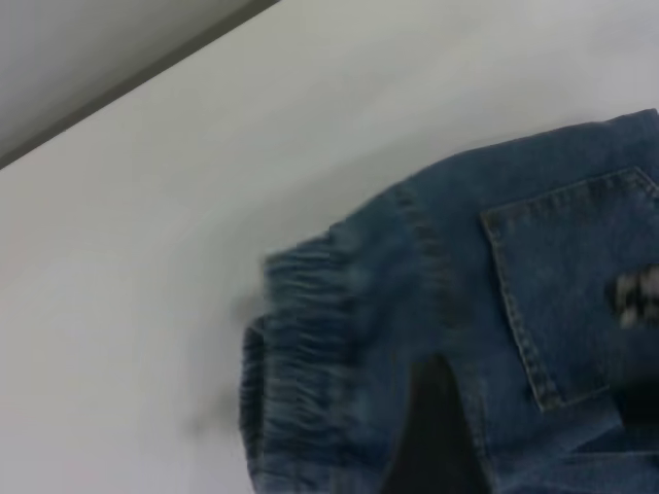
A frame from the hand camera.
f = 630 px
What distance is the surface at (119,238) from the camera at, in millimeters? 404
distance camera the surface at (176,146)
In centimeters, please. 42.1
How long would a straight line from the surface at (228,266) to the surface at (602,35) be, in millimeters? 303
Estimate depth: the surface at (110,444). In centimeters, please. 37.0
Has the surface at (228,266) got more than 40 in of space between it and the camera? no
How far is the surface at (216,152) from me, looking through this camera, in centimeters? 42.0
